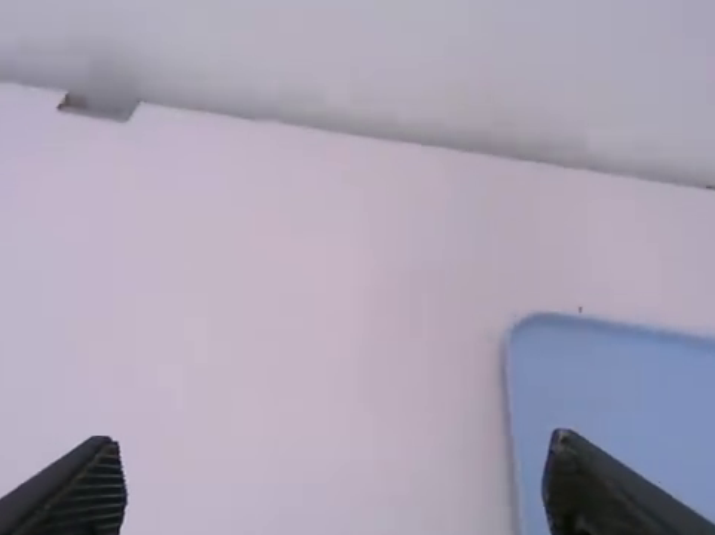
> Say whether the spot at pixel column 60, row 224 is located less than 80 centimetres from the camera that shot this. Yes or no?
Yes.
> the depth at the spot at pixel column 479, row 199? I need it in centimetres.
49 centimetres.
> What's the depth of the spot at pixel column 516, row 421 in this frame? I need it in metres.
0.36 metres.
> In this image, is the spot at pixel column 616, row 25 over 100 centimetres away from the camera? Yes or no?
No.
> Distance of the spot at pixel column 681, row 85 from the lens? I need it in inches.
19 inches.
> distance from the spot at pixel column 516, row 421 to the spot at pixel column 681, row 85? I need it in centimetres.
33 centimetres.
